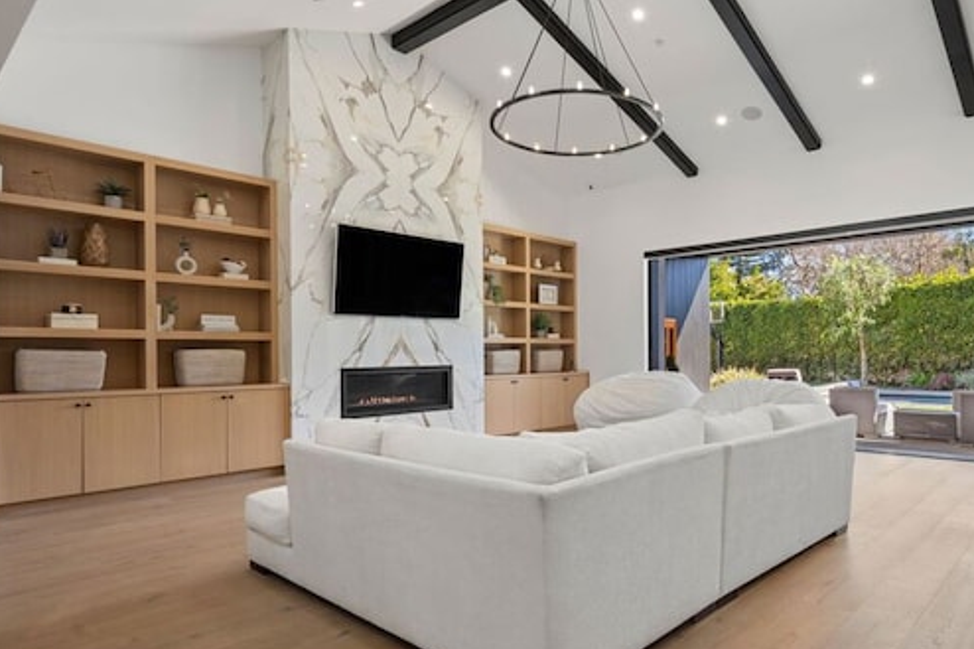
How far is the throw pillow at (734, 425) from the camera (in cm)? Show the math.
Edges: (704, 431), (771, 418)
Actual size ≈ 34.1 cm
Apparent size = sqrt((771 - 704)^2 + (431 - 418)^2) = 68 px
Focal length ≈ 720 px
Depth = focal length * actual size / apparent size = 720 * 34.1 / 68 = 361.1 cm
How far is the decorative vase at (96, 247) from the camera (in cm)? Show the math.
Edges: (94, 222), (94, 266)
Actual size ≈ 35.3 cm
Apparent size = 266 - 222 = 44 px
Depth = focal length * actual size / apparent size = 720 * 35.3 / 44 = 577.6 cm
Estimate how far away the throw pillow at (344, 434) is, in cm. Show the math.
Edges: (314, 429), (381, 439)
Actual size ≈ 31.7 cm
Apparent size = sqrt((381 - 314)^2 + (439 - 429)^2) = 68 px
Depth = focal length * actual size / apparent size = 720 * 31.7 / 68 = 335.6 cm
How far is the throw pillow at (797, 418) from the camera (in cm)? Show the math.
Edges: (771, 419), (829, 407)
Actual size ≈ 33.6 cm
Apparent size = sqrt((829 - 771)^2 + (419 - 407)^2) = 59 px
Depth = focal length * actual size / apparent size = 720 * 33.6 / 59 = 410.0 cm
